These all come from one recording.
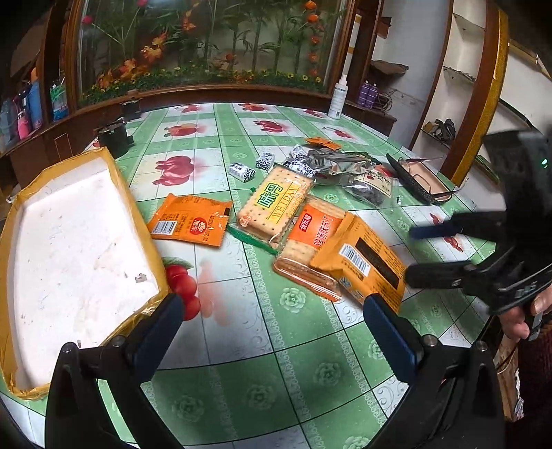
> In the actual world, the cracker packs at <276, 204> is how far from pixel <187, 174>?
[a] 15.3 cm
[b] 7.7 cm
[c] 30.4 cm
a
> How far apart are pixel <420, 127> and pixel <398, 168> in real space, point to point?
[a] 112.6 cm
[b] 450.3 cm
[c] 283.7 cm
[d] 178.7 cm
a
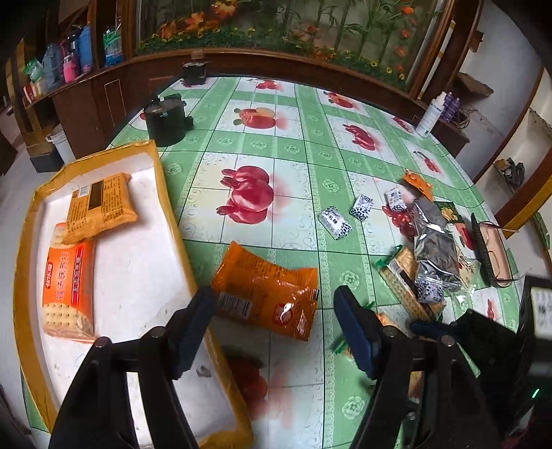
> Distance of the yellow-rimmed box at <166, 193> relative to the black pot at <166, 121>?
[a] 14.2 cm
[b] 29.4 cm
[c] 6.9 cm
a
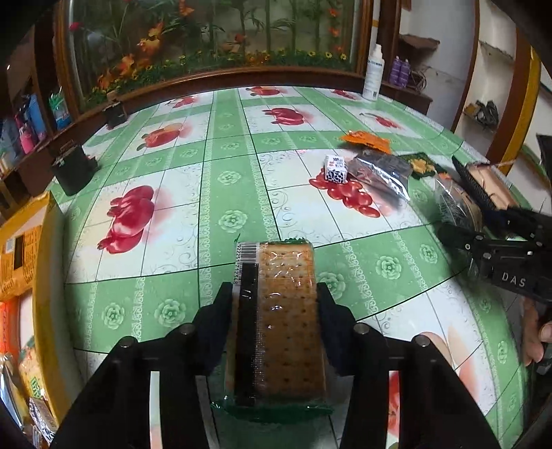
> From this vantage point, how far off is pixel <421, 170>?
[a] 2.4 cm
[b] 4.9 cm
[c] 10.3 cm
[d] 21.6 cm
d
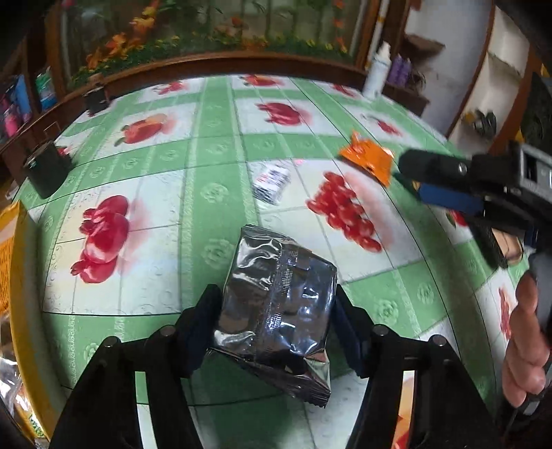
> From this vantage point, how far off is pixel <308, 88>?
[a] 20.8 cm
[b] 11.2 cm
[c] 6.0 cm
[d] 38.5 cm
d
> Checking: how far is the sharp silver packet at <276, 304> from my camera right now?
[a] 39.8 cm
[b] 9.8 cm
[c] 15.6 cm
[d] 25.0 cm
b
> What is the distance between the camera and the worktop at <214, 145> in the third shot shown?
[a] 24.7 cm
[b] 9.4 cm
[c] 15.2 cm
a
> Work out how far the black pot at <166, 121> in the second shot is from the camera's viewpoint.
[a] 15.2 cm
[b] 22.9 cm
b
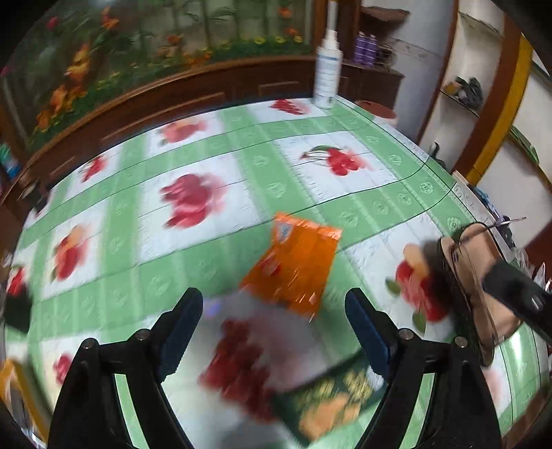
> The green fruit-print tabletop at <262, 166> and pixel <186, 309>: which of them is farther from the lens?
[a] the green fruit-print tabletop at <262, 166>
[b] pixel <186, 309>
a
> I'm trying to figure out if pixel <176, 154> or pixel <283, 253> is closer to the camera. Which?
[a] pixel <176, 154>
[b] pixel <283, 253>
b
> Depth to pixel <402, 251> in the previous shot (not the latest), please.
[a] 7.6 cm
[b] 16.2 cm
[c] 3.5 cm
b
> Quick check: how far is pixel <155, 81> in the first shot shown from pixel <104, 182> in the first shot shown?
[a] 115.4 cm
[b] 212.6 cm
a
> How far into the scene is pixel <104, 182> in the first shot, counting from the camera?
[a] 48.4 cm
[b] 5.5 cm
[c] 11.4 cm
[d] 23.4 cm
d
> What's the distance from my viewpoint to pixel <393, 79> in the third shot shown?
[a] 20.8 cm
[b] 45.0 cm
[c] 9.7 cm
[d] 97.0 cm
d
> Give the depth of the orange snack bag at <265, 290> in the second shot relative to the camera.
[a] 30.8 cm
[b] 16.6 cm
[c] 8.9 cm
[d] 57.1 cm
b
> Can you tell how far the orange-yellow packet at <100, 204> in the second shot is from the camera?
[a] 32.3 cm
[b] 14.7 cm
b
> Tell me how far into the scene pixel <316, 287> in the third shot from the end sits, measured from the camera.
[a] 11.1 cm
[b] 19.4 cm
a
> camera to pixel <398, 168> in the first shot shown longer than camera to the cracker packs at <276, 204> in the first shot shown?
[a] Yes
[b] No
a
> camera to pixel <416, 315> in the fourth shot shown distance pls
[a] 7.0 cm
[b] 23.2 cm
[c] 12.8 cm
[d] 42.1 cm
c
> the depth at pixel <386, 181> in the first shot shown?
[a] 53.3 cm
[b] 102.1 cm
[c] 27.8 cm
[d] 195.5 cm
c
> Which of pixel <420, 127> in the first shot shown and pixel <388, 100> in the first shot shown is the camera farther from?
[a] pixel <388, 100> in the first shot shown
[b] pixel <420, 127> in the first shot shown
a
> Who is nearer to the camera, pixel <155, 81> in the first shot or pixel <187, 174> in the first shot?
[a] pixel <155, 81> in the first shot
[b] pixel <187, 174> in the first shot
b
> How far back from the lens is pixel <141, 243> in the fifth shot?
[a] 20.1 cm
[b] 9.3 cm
a
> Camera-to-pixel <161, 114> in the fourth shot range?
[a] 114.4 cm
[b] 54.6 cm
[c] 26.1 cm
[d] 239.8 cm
c
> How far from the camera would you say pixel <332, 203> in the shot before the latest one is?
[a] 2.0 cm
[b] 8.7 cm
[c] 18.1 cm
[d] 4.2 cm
c
